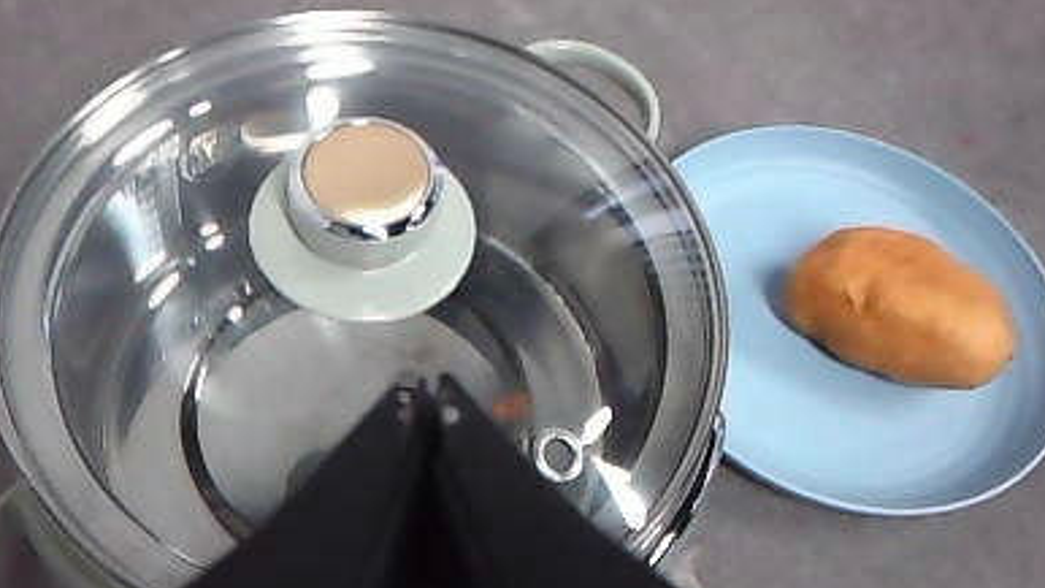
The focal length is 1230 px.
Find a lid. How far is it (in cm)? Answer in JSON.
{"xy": [312, 212], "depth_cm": 36.6}
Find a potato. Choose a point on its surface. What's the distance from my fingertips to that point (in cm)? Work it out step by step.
Where the fingertips would meet: pixel (425, 415), depth ≈ 13.3 cm
Potato: pixel (883, 299), depth ≈ 52.4 cm
Ahead = object depth - fingertip depth = 52.4 - 13.3 = 39.1 cm
Right of the fingertips ≈ 19.5 cm
Down from the fingertips ≈ 3.0 cm
Straight-line distance = sqrt(ahead^2 + right^2 + down^2) = sqrt(39.1^2 + 19.5^2 + 3.0^2) = 43.8 cm
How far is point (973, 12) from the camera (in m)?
0.718
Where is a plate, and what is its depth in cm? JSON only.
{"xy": [859, 443], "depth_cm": 53.8}
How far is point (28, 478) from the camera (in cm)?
35.8
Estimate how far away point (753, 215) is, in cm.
60.7
